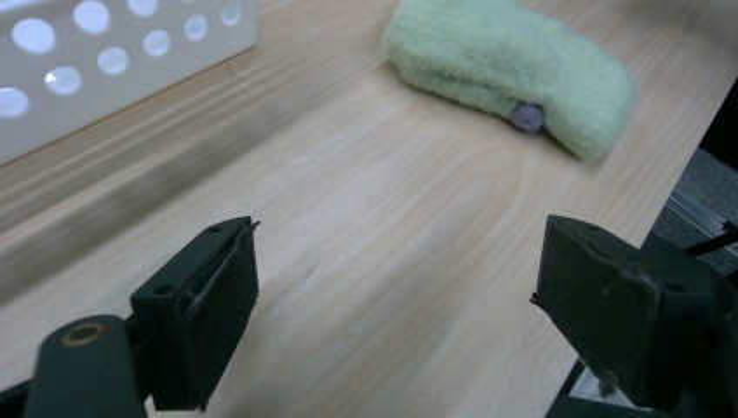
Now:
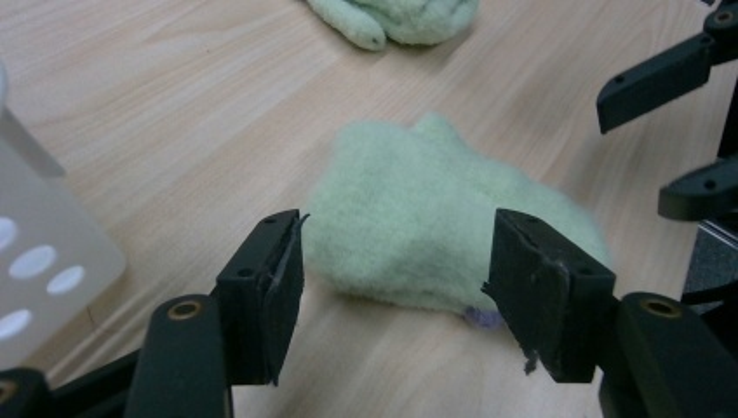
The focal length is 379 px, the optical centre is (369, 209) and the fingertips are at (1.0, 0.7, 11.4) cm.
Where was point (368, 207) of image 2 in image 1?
[447, 10]
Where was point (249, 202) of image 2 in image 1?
[343, 28]
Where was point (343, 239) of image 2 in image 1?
[426, 29]
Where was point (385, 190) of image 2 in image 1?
[460, 4]
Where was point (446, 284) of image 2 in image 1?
[502, 76]
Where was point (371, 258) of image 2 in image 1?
[447, 43]
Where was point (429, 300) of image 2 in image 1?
[485, 94]
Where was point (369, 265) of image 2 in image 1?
[445, 48]
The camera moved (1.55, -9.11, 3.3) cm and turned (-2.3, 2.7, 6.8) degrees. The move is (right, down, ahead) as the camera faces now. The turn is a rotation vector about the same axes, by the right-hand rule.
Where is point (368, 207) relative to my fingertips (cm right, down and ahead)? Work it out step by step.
Match in image 1: (447, 10)
Lens distortion: small
Without the rotation = (447, 10) rotated by (2.3, -2.7, -6.8) degrees = (405, -15)
Parallax in y = -15 - 207 = -222 px
Pixels from centre = -15 - 209 = -224 px
Depth = (focal length * move down - pixels from centre * move ahead) / parallax = (379 * (-9.11) - (-224) * 3.3) / (-222) = (-3452.69 - (-739.2)) / (-222) = -2713.49 / (-222) = 12.2 cm
Right of the camera = (x - centre x) * depth / focal length = (368 - 369) * 12.2 / 379 = 0.0 cm
Down from the camera = (y - centre y) * depth / focal length = (207 - 209) * 12.2 / 379 = -0.1 cm
From the fingertips = (right, down, depth) - fingertips = (0.0, -0.1, 12.2) - (1.0, 0.7, 11.4) = (-1.0, -0.8, 0.8) cm
Would closing now pinch that exact spot? maybe
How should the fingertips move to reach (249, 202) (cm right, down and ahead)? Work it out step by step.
Match in image 1: (343, 28)
Lens distortion: small
Without the rotation = (343, 28) rotated by (2.3, -2.7, -6.8) degrees = (302, 13)
Parallax in y = 13 - 202 = -189 px
Pixels from centre = 13 - 209 = -196 px
Depth = (focal length * move down - pixels from centre * move ahead) / parallax = (379 * (-9.11) - (-196) * 3.3) / (-189) = (-3452.69 - (-646.8)) / (-189) = -2805.89 / (-189) = 14.8 cm
Right of the camera = (x - centre x) * depth / focal length = (249 - 369) * 14.8 / 379 = -4.7 cm
Down from the camera = (y - centre y) * depth / focal length = (202 - 209) * 14.8 / 379 = -0.3 cm
From the fingertips = (right, down, depth) - fingertips = (-4.7, -0.3, 14.8) - (1.0, 0.7, 11.4) = (-5.7, -1.0, 3.4) cm
Would closing now pinch that exact spot? no
